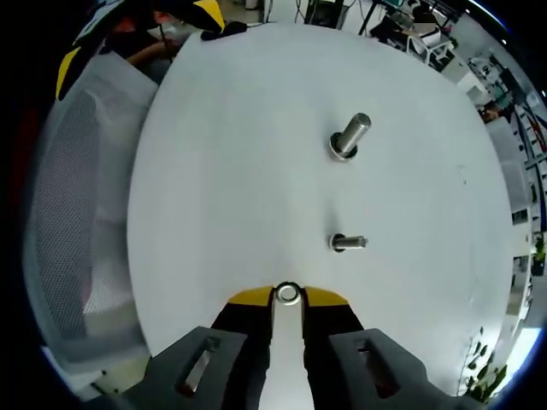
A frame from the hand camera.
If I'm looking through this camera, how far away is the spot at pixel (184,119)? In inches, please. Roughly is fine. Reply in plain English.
From the viewpoint of this photo, the spot at pixel (184,119) is 8 in away.
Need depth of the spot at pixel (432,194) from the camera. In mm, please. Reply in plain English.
Measured from the camera, the spot at pixel (432,194) is 209 mm away.
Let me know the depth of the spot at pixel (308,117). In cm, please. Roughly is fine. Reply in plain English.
The estimated depth of the spot at pixel (308,117) from the camera is 21 cm.
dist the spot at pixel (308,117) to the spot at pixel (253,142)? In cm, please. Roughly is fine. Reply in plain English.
From the spot at pixel (308,117) to the spot at pixel (253,142) it is 8 cm.
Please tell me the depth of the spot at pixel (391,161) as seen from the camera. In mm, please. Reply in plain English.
The spot at pixel (391,161) is at a depth of 210 mm.
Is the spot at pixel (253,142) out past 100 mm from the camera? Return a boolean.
true
